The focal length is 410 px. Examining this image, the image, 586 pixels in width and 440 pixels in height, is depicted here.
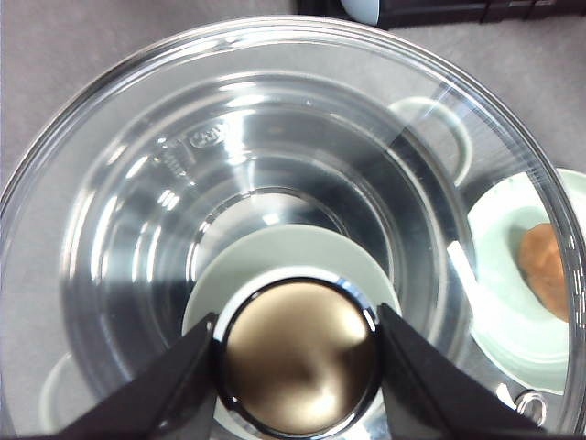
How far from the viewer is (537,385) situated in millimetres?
382

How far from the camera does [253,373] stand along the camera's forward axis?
8.8 cm

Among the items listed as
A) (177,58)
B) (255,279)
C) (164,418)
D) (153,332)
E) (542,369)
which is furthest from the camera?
(542,369)

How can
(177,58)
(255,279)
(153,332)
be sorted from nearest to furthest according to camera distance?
(255,279)
(177,58)
(153,332)

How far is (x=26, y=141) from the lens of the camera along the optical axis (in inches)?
15.00

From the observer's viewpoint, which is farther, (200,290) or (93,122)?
(93,122)

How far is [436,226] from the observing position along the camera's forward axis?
26.5cm

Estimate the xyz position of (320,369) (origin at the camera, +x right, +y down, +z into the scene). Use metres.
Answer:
(0.003, 0.032, 0.089)

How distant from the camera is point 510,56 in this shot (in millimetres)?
439

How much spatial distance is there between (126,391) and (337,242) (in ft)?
0.265

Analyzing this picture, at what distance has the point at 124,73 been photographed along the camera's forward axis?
0.538ft

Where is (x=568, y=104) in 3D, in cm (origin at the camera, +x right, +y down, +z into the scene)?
(27.3, -11.9, 43.4)

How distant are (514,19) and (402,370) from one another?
1.566 ft

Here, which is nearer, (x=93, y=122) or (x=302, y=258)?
(x=302, y=258)

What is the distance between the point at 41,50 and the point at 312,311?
1.395 feet

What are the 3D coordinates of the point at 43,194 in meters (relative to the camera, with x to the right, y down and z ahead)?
(-0.106, -0.010, 0.170)

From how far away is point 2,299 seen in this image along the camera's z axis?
0.170m

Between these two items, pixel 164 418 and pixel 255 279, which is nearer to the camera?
pixel 164 418

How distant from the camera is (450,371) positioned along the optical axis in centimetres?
8.4

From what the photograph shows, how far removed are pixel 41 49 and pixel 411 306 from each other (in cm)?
40.8

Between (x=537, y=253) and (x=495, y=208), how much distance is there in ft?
0.200

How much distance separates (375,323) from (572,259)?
114 millimetres

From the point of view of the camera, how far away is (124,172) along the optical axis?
202 millimetres
